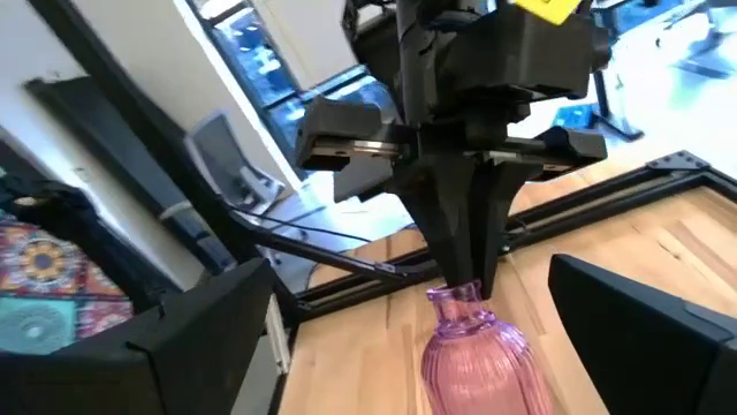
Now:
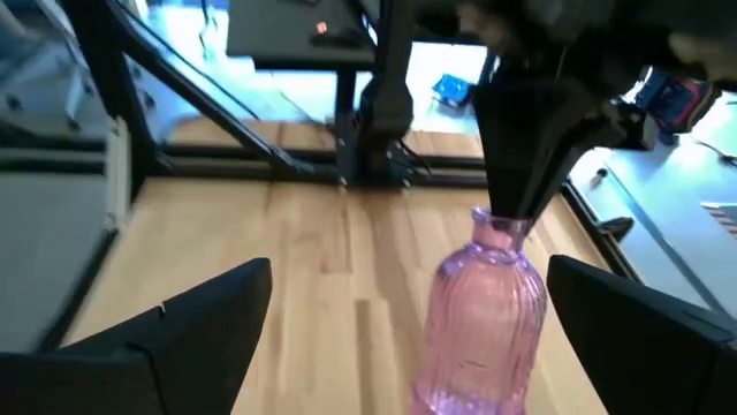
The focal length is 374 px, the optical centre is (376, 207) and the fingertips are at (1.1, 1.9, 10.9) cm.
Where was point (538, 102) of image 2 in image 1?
[427, 179]
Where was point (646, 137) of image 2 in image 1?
[583, 150]
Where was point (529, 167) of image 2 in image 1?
[449, 236]
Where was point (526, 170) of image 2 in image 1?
[449, 239]
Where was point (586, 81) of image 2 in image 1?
[463, 144]
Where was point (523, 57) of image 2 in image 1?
[401, 153]
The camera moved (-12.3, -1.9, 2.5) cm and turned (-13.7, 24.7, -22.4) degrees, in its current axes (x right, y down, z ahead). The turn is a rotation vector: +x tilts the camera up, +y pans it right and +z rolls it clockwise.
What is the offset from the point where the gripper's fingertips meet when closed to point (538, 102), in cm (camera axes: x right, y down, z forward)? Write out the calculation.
Match in image 1: (427, 179)
Lens distortion: small
With the camera's turn undone = (427, 179) rotated by (13.7, -24.7, 22.4) degrees = (291, 75)
Parallax in x = 291 - 538 = -247 px
Pixels from centre = 291 - 376 = -85 px
Depth = (focal length * move right - pixels from centre * move ahead) / parallax = (374 * (-12.3) - (-85) * 2.5) / (-247) = (-4600.2 - (-212.5)) / (-247) = -4387.7 / (-247) = 17.8 cm
Right of the camera = (x - centre x) * depth / focal length = (538 - 376) * 17.8 / 374 = 7.7 cm
Down from the camera = (y - centre y) * depth / focal length = (102 - 207) * 17.8 / 374 = -5.0 cm
From the fingertips = (right, down, depth) - fingertips = (7.7, -5.0, 17.8) - (1.1, 1.9, 10.9) = (6.6, -6.9, 6.9) cm
Would closing now pinch that exact spot? no
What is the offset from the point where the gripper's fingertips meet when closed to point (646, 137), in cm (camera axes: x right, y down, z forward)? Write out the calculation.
Match in image 1: (583, 150)
Lens distortion: small
With the camera's turn undone = (583, 150) rotated by (13.7, -24.7, 22.4) degrees = (433, 117)
Parallax in x = 433 - 646 = -213 px
Pixels from centre = 433 - 376 = 57 px
Depth = (focal length * move right - pixels from centre * move ahead) / parallax = (374 * (-12.3) - 57 * 2.5) / (-213) = (-4600.2 - 142.5) / (-213) = -4742.7 / (-213) = 22.3 cm
Right of the camera ≈ 16.3 cm
Down from the camera ≈ -4.2 cm
From the fingertips = (right, down, depth) - fingertips = (16.3, -4.2, 22.3) - (1.1, 1.9, 10.9) = (15.2, -6.1, 11.4) cm
Would closing now pinch that exact spot? no
